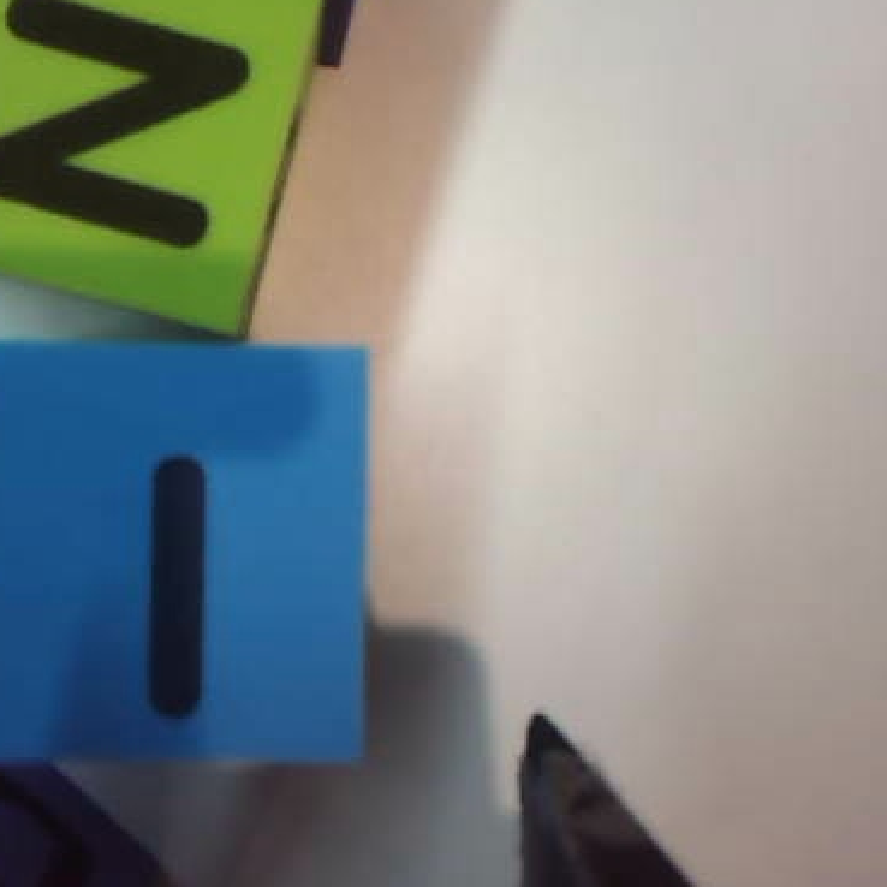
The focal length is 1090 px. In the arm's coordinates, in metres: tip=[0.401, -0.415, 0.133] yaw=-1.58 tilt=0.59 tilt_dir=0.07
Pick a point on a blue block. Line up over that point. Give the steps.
Blue block: pixel (164, 530)
Going straight down, the gripper lands at: (234, 655)
Offset right in the image ≈ -0.009 m
Offset up in the image ≈ 0.015 m
Image right, in the arm's axes = (cos(yaw), sin(yaw)) = (cos(-1.58), sin(-1.58)) = (-0.009, -1.000)
Image up, in the arm's axes = (-sin(yaw), cos(yaw)) = (1.000, -0.009)
Move = offset right × image right + offset up × image up = -0.009 × (-0.009, -1.000) + 0.015 × (1.000, -0.009) = (0.015, 0.009) m
New position = tip + move = (0.401, -0.415) + (0.015, 0.009) = (0.416, -0.406) m
Length of the move = √(0.015² + 0.009²) = 0.017 m
Already lined up (within 0.02 m)? 0.017 < 0.02, so yes
